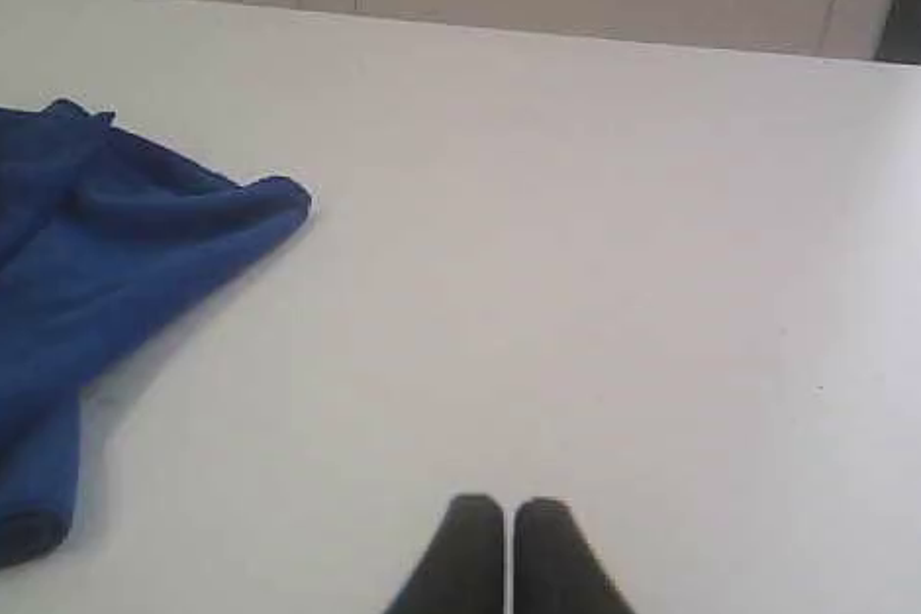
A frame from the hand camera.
How far do the fingertips need to slide left or right to match up with the blue towel located at x=49, y=236?
1: 20 cm right
2: 20 cm left
Answer:
2
What is the forward (approach-axis) distance from the jaw tips to the blue towel located at x=49, y=236?
1: 16 cm
2: 31 cm
Answer:
2
